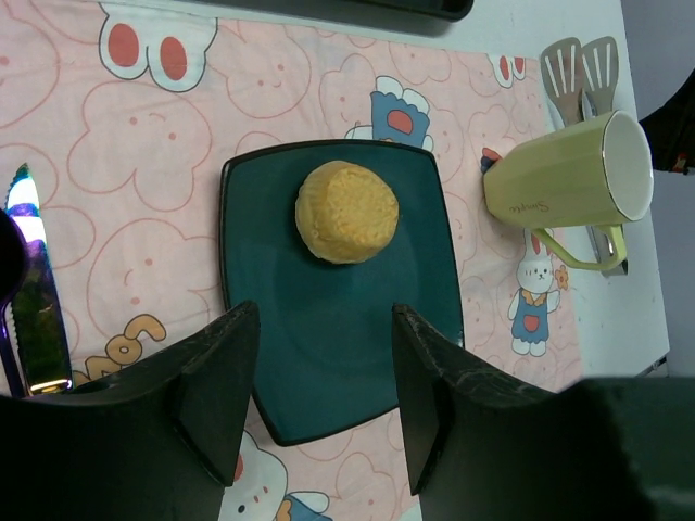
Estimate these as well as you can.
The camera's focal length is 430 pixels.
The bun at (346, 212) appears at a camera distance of 247 mm.
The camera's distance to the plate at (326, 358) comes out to 272 mm.
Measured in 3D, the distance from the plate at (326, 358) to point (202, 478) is 184 mm.
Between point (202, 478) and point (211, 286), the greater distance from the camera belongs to point (211, 286).
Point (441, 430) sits 74 mm from the camera.
